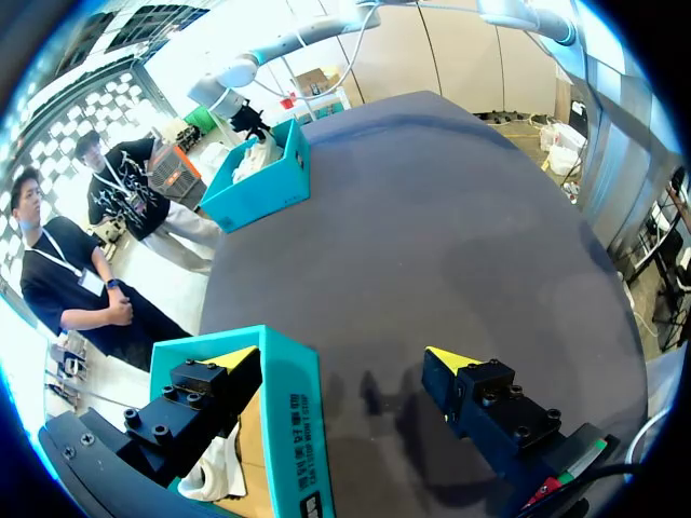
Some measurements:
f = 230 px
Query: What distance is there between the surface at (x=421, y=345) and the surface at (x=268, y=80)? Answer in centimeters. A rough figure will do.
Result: 268 centimeters
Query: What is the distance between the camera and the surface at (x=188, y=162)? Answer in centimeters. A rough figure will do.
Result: 249 centimeters
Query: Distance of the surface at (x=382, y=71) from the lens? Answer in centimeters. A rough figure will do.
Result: 160 centimeters
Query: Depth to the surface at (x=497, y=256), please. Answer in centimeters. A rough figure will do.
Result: 34 centimeters
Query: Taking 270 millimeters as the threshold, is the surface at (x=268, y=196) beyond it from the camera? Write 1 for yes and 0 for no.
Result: 1
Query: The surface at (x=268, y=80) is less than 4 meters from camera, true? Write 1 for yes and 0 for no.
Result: 1
